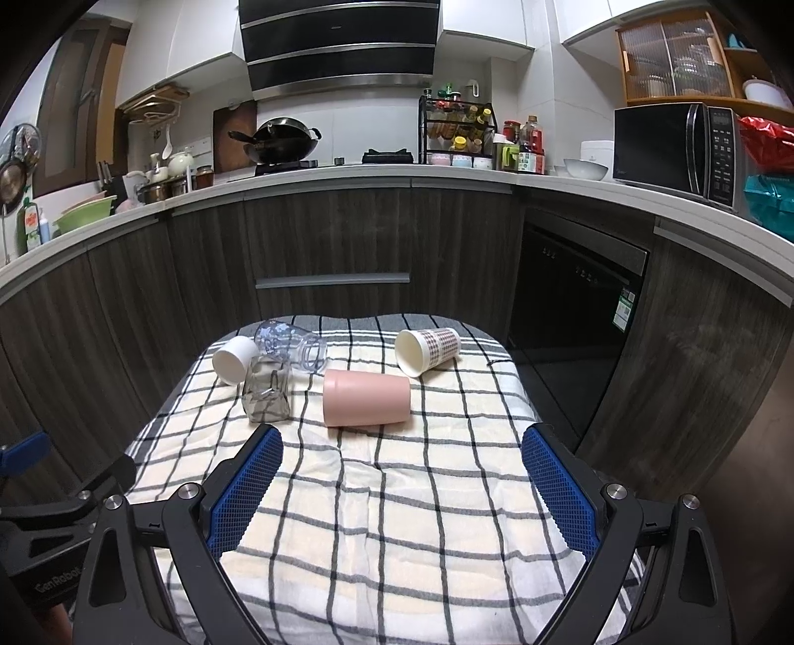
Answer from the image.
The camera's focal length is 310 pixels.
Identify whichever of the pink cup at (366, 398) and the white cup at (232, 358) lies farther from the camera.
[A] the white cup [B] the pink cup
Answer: [A] the white cup
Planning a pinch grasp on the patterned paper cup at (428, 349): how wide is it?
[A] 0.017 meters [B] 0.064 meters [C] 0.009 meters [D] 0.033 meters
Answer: [B] 0.064 meters
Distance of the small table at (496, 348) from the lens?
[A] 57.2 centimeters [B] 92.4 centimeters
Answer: [A] 57.2 centimeters
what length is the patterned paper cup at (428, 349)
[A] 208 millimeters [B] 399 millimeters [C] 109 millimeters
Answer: [C] 109 millimeters
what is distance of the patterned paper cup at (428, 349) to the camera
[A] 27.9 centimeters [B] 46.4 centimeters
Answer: [B] 46.4 centimeters
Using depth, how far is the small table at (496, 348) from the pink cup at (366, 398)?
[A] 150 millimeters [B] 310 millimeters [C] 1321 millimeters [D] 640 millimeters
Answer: [B] 310 millimeters
